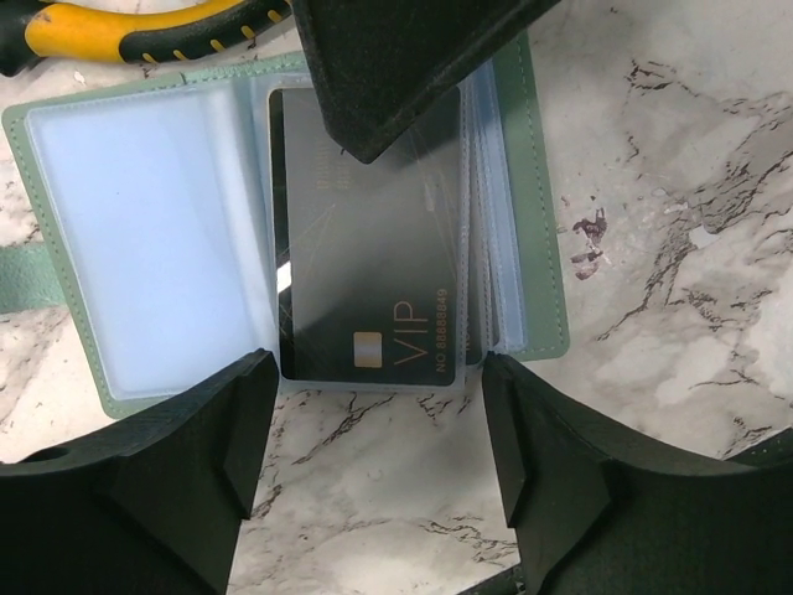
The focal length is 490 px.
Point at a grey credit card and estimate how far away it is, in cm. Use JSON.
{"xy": [367, 234], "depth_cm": 14.0}
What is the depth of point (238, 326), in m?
0.16
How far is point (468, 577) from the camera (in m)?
0.18
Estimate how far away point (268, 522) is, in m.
0.18
